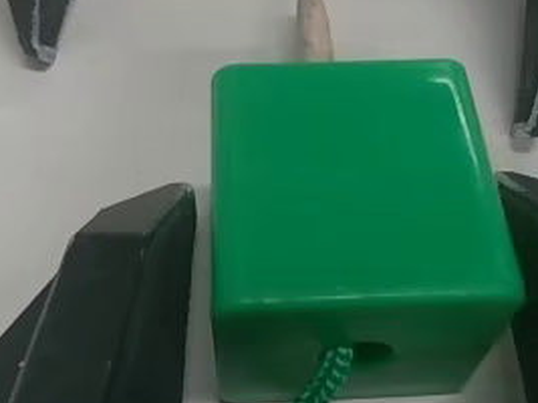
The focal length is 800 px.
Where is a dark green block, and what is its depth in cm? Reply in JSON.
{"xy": [357, 214], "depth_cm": 8.0}
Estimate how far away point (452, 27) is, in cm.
12.6
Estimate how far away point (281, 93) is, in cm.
9.1
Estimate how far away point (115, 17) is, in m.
0.128
